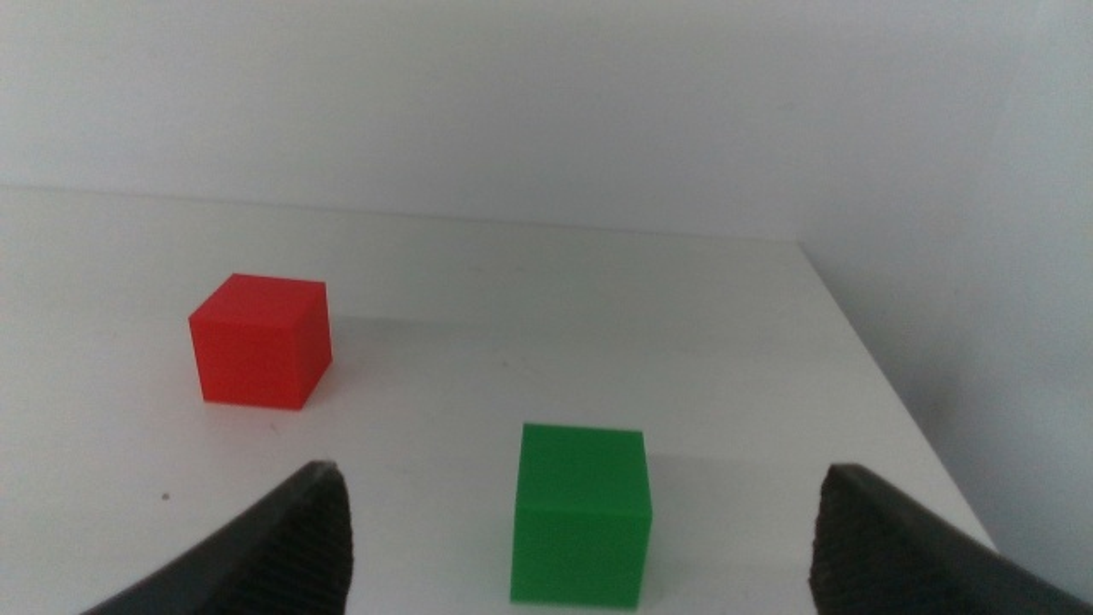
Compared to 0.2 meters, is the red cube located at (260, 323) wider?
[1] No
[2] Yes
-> [1] No
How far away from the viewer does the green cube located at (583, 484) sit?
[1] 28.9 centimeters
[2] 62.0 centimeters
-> [1] 28.9 centimeters
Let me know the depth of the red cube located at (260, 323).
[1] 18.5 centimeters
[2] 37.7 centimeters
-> [2] 37.7 centimeters
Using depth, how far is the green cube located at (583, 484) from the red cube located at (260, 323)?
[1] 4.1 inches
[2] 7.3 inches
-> [2] 7.3 inches
